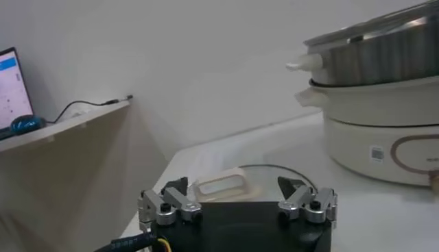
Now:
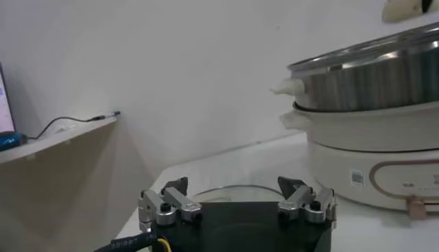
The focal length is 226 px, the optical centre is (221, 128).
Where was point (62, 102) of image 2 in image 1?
[76, 87]
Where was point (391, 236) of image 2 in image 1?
[412, 212]
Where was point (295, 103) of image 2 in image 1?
[312, 79]
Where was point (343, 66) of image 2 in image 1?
[365, 37]
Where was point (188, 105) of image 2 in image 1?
[200, 87]
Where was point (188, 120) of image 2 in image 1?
[200, 102]
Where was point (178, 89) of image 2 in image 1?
[190, 71]
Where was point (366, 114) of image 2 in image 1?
[389, 87]
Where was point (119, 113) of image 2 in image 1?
[132, 97]
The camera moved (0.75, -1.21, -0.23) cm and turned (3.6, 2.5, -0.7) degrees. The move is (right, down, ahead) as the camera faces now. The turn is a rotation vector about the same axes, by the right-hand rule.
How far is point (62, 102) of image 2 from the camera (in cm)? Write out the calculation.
Match in image 1: (76, 87)
Lens distortion: small
Without the rotation = (76, 87) rotated by (-3.6, -2.5, 0.7) degrees = (64, 99)
Shift in y = 99 − 102 = -3 px, too small to triangulate
Depth by eye ≈ 72.8 cm
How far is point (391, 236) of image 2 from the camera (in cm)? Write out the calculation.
Match in image 1: (412, 212)
Lens distortion: small
Without the rotation = (412, 212) rotated by (-3.6, -2.5, 0.7) degrees = (399, 228)
Shift in x = 399 − 391 = 8 px, too small to triangulate
Depth by eye ≈ 26.2 cm
